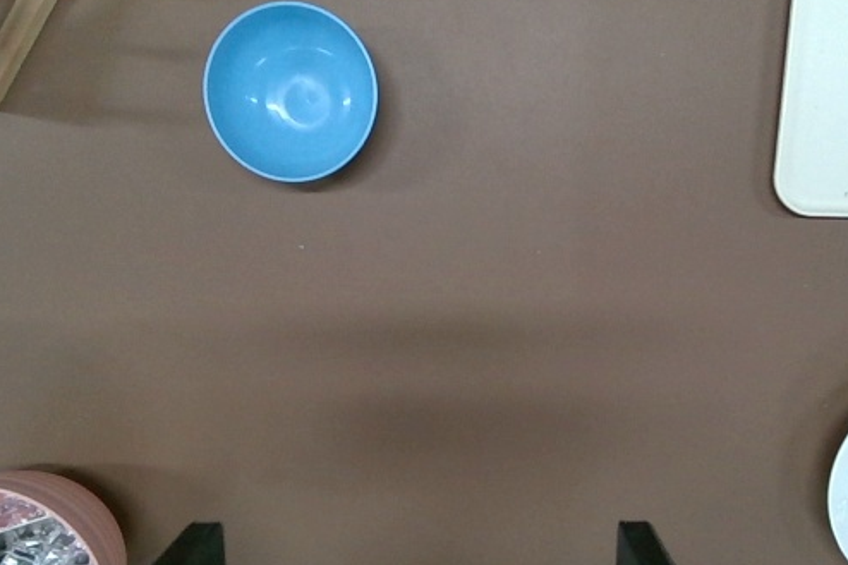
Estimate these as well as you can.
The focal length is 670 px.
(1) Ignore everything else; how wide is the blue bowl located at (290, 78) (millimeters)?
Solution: 132 mm.
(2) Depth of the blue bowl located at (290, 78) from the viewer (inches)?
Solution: 21.4 in.
